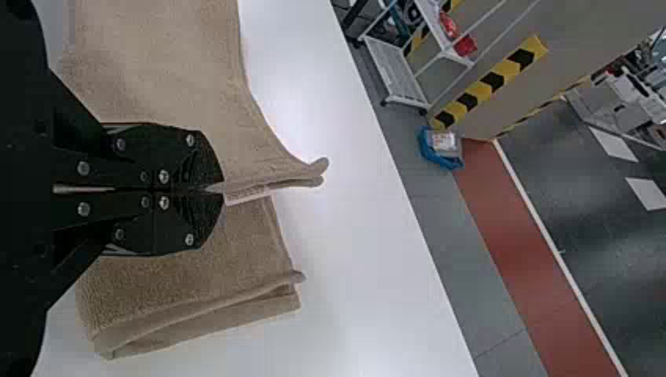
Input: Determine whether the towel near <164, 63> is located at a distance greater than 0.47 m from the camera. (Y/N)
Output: N
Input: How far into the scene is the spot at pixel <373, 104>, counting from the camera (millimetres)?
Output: 2107 mm
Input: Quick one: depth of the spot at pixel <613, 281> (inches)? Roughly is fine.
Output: 116 in
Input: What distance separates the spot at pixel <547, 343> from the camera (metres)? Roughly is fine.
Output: 1.94 m
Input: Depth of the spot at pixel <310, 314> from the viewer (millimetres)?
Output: 320 mm
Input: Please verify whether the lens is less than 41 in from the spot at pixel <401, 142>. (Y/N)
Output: N
